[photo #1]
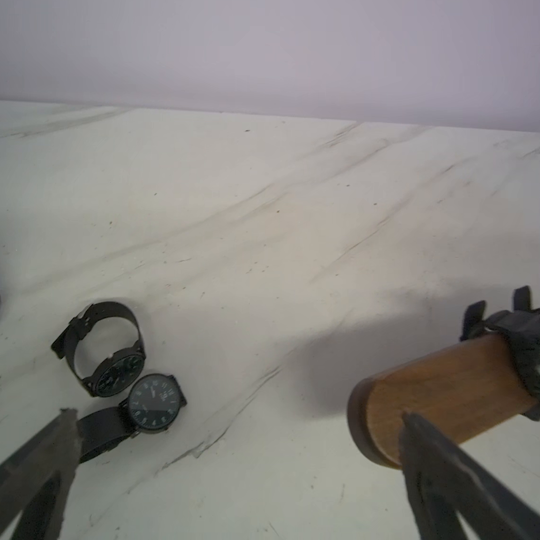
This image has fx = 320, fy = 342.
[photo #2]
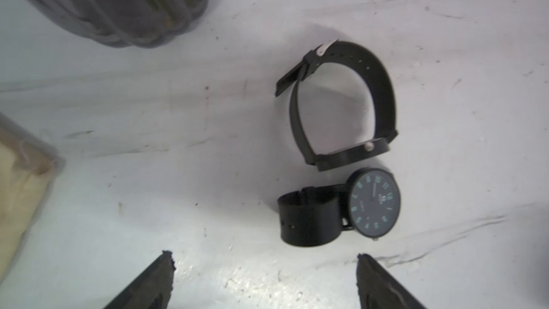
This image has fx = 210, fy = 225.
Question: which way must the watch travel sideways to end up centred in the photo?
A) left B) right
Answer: A)

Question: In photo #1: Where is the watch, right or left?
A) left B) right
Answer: A)

